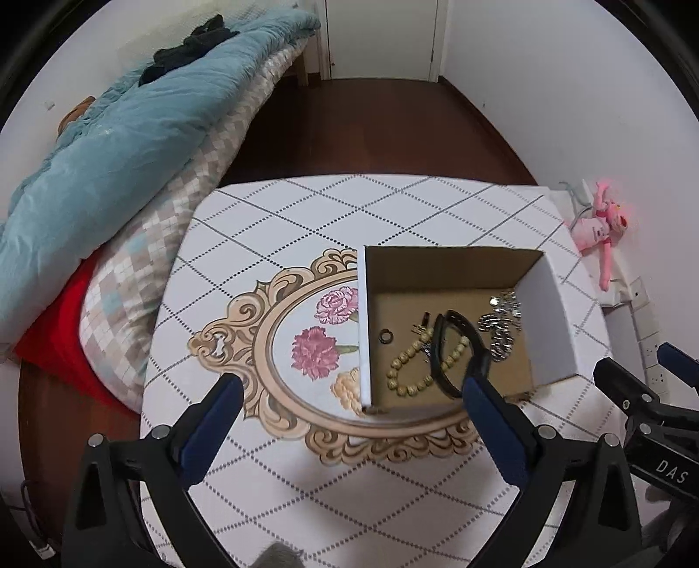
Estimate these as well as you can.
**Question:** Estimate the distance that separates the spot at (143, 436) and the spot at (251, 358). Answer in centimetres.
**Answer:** 16.3 centimetres

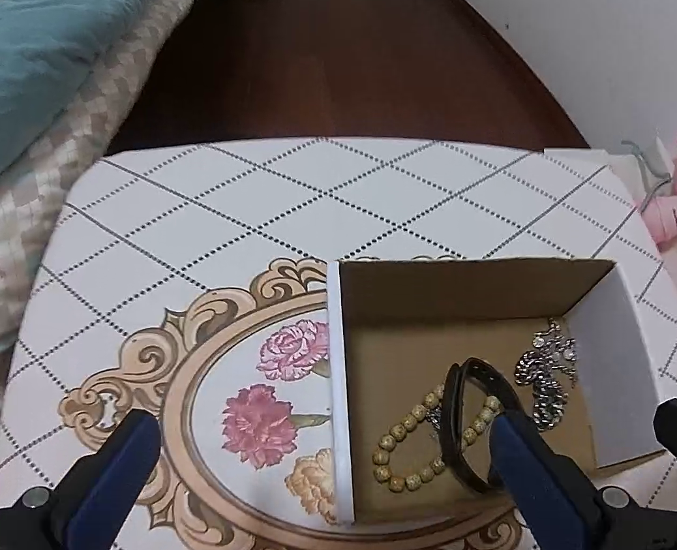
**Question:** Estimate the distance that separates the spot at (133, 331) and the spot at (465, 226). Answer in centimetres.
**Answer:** 25.2 centimetres

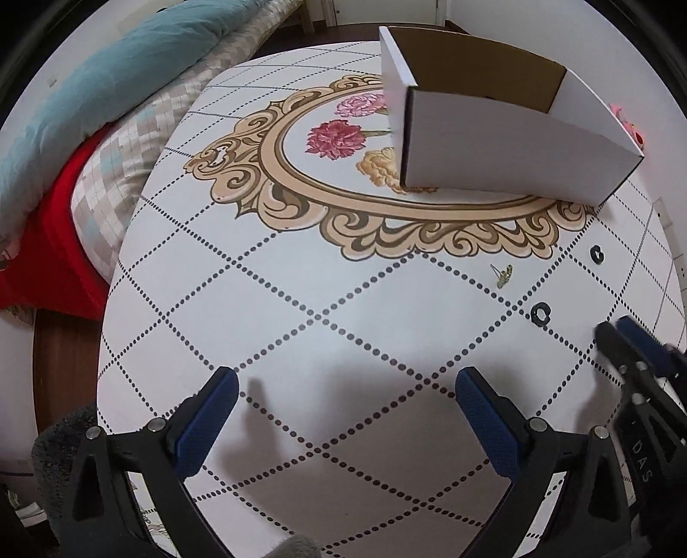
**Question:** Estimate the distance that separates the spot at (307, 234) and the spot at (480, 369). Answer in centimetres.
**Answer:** 11.9 centimetres

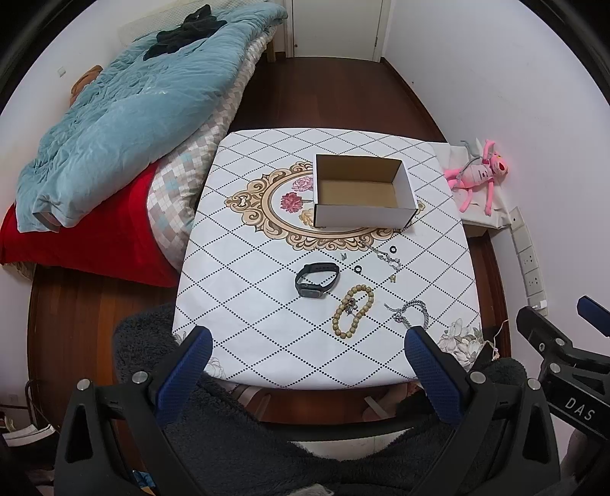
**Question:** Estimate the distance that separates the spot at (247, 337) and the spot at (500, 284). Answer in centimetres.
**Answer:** 101.3 centimetres

